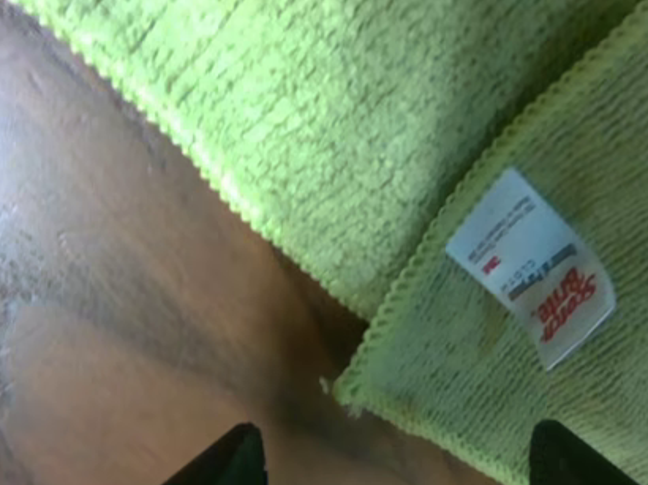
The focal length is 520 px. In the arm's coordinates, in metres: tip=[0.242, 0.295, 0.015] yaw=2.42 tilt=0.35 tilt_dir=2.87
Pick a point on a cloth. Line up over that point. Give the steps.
Cloth: at (519, 95)
Spot straight below the gripper: (368, 419)
Gap right in the picture ≈ 0.027 m
Gap up in the picture ≈ 0.065 m
Picture right, in the arm's axes = (cos(yaw), sin(yaw)) = (cos(2.42), sin(2.42)) = (-0.751, 0.661)
Picture up, in the arm's axes = (-sin(yaw), cos(yaw)) = (-0.661, -0.751)
Move = gap right × picture right + gap up × picture up = 0.027 × (-0.751, 0.661) + 0.065 × (-0.661, -0.751) = (-0.063, -0.031) m
Target = tip + move = (0.242, 0.295) + (-0.063, -0.031) = (0.179, 0.264) m
Distance to move = √((-0.063)² + (-0.031)²) = 0.070 m
Lined up before moving (within 0.02 m)? 0.070 ≥ 0.02, so no
